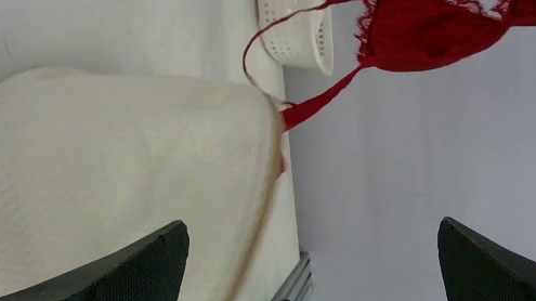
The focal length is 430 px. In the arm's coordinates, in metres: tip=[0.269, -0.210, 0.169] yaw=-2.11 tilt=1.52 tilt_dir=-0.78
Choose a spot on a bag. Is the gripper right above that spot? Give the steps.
Bag: at (102, 185)
Where the gripper would land: left of the picture
Gap right in the picture ≈ 0.018 m
Gap up in the picture ≈ 0.036 m
Picture right, in the arm's axes = (cos(yaw), sin(yaw)) = (cos(-2.11), sin(-2.11)) = (-0.513, -0.858)
Picture up, in the arm's axes = (-sin(yaw), cos(yaw)) = (0.858, -0.513)
Move = gap right · picture right + gap up · picture up = 0.018 · (-0.513, -0.858) + 0.036 · (0.858, -0.513) = (0.022, -0.034) m
Goal = tip + move = (0.269, -0.210) + (0.022, -0.034) = (0.291, -0.244) m
Length of the move = √(0.022² + (-0.034)²) = 0.040 m
Lined up (within 0.02 m)? 0.040 ≥ 0.02, so no
